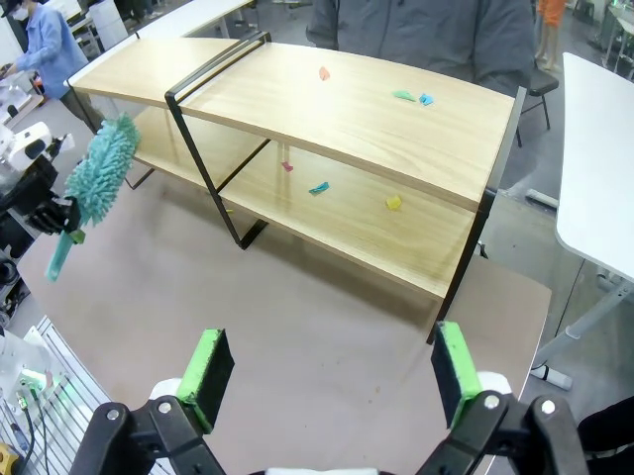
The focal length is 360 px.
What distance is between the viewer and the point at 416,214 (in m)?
0.510

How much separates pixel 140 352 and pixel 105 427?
0.612 meters

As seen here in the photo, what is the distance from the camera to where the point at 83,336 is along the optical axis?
2.060ft

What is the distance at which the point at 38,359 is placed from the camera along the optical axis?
0.704 meters

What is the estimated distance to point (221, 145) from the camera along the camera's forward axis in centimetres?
65.8

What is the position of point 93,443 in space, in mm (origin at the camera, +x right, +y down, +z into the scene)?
(-60, 54, 72)

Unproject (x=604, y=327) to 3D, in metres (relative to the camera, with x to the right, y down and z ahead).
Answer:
(1.313, 0.381, 1.230)

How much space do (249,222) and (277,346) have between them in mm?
287

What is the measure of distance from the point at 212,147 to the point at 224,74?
211 mm

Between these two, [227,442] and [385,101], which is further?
[227,442]

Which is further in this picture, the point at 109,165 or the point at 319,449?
the point at 109,165

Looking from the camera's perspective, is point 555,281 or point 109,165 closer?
point 109,165

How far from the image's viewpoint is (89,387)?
0.708m

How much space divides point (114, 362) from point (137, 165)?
577 mm

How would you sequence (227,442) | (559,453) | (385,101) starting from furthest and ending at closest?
(227,442) > (385,101) > (559,453)

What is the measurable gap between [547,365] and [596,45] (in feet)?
12.060

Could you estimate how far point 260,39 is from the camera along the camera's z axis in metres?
0.511

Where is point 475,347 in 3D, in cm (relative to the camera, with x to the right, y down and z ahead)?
(26.1, 17.3, 53.9)

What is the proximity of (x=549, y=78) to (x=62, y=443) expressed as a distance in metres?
2.750

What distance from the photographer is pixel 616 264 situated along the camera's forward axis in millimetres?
598

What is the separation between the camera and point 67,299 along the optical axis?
2.248 feet

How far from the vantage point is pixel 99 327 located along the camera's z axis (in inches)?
25.18

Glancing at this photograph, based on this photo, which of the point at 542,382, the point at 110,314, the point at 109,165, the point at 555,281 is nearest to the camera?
the point at 109,165
